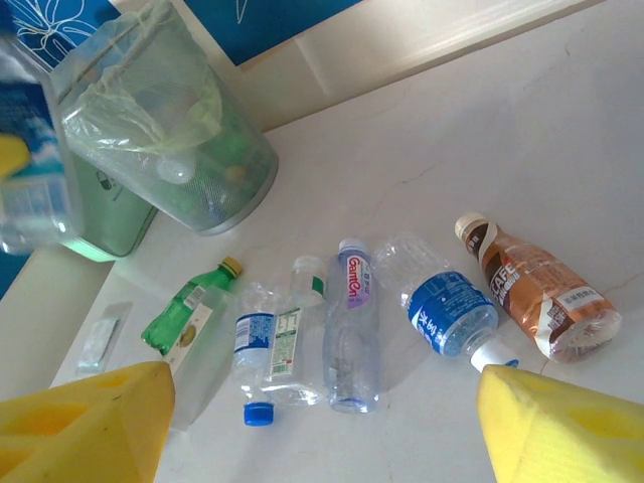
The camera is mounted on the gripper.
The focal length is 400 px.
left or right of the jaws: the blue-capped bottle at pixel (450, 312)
right
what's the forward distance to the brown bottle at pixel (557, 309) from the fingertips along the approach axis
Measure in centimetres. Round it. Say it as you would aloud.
sixteen centimetres
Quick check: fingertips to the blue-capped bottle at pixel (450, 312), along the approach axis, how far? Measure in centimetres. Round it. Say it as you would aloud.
nineteen centimetres
